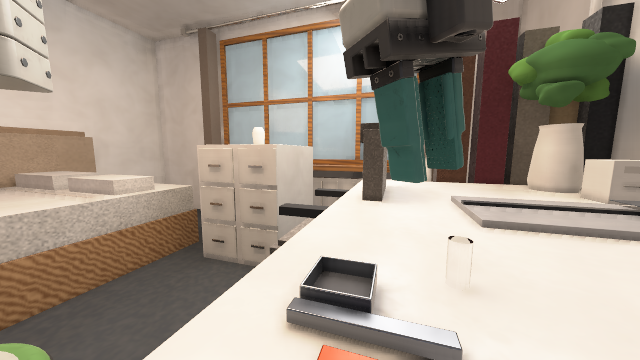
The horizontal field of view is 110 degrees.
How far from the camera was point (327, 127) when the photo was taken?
2.936 m

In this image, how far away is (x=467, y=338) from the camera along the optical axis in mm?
244

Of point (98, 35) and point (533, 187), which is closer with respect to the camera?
point (533, 187)

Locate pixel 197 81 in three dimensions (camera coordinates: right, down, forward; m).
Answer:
(-1.891, -1.520, 3.518)

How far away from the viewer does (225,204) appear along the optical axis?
6.204ft

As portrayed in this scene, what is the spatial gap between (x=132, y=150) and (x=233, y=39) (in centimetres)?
223.8

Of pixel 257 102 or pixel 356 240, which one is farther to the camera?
pixel 257 102

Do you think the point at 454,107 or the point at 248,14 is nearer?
the point at 454,107

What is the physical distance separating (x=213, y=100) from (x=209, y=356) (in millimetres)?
3605

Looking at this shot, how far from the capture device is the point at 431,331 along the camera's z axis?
230 mm

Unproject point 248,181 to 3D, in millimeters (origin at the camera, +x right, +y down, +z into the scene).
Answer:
(-563, 12, 1795)

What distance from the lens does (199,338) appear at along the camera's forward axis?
0.243m

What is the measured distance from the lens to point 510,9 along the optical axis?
7.390 ft

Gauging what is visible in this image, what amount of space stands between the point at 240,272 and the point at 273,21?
3.091m

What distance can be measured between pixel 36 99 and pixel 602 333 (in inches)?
166.92

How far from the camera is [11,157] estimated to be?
2216 millimetres

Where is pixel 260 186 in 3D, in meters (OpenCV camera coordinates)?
(-0.466, 0.051, 1.783)

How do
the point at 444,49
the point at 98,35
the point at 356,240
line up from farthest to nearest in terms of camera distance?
1. the point at 98,35
2. the point at 356,240
3. the point at 444,49

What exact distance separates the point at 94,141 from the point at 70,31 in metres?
1.308

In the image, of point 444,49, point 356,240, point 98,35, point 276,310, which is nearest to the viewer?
point 444,49

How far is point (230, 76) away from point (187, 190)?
1.897 m

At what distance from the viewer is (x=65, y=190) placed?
79.55 inches

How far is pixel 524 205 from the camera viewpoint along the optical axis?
2.364 feet
